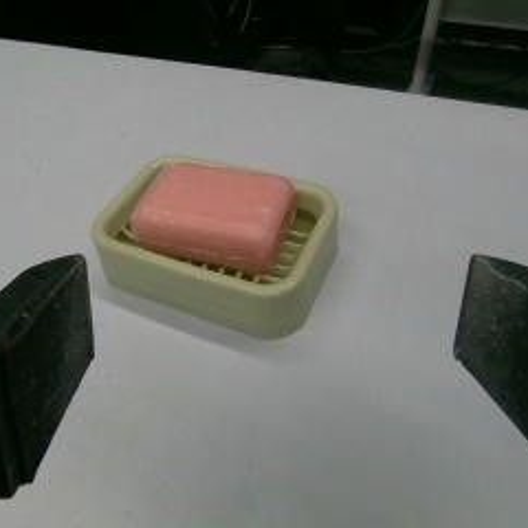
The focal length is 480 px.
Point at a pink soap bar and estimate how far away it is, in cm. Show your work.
Pixel: (214, 212)
Edge pixels: (142, 199), (284, 228)
Size in pixels = √((284 - 142)² + (228 - 199)²) = 145 px
Physical size ≈ 7.5 cm
Distance from the camera = focal length · physical size / size in pixels = 480 · 7.5 / 145 = 24.8 cm
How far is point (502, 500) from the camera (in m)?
0.18
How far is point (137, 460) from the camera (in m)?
0.20
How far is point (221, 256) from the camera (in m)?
0.24
